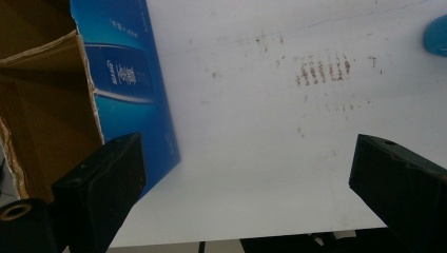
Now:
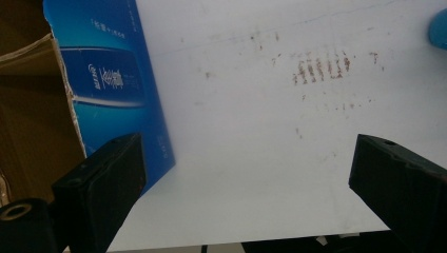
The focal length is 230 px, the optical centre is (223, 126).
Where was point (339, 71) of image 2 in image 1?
[340, 73]
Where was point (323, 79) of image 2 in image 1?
[324, 81]
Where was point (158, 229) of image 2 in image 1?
[162, 225]
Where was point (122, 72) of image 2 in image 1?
[135, 69]
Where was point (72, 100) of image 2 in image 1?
[93, 93]
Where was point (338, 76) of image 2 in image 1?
[339, 78]
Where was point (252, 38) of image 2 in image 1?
[258, 41]
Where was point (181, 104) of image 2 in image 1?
[188, 103]
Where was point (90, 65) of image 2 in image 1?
[108, 61]
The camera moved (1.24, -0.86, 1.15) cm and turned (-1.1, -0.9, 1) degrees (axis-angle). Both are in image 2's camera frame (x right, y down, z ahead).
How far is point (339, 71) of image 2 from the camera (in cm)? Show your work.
In image 1: (340, 73)
Lens distortion: small
Corrected for the turn = (340, 73) rotated by (1.1, 0.9, -1) degrees = (344, 66)
Disparity in x = 344 - 339 = 5 px, too small to triangulate
Estimated depth ~ 29.3 cm
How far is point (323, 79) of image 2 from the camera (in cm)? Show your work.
In image 1: (324, 81)
Lens distortion: small
Corrected for the turn = (324, 81) rotated by (1.1, 0.9, -1) degrees = (328, 74)
Disparity in x = 328 - 323 = 5 px, too small to triangulate
Estimated depth ~ 29.7 cm
